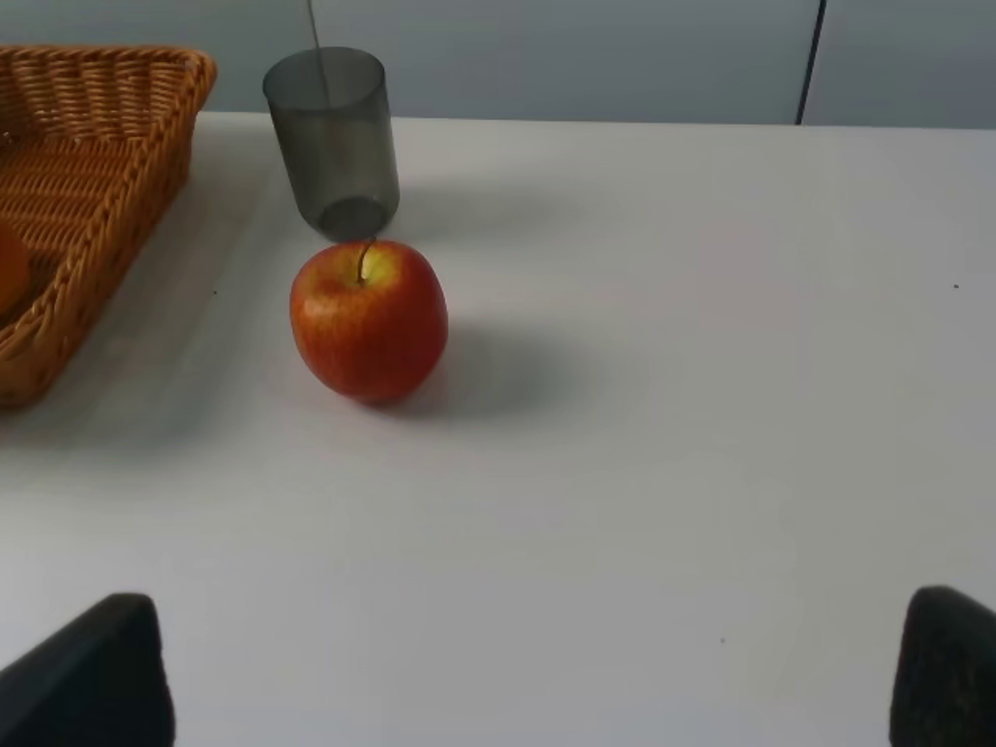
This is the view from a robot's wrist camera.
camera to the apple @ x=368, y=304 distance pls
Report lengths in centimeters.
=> 44.0 cm
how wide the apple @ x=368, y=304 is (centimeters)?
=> 7.5 cm
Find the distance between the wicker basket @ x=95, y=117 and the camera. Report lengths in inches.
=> 25.2 in
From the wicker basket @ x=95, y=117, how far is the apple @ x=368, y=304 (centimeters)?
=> 32.4 cm
